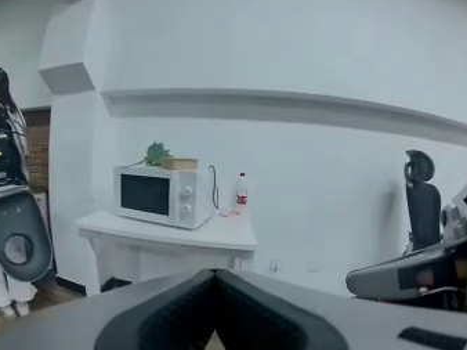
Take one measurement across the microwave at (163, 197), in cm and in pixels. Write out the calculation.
True size: about 23.6 cm
Edge pixels: (163, 222), (164, 168)
Size in the image = sqrt((164 - 163)^2 + (222 - 168)^2) = 54 px
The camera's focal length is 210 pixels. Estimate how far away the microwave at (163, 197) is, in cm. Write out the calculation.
Distance from the camera = focal length * true size / size in the image = 210 * 23.6 / 54 = 91.8 cm
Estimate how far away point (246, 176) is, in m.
1.314
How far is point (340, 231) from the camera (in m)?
1.262
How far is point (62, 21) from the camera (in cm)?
108.5
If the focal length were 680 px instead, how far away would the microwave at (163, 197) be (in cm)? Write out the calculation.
Distance from the camera = focal length * true size / size in the image = 680 * 23.6 / 54 = 297.2 cm
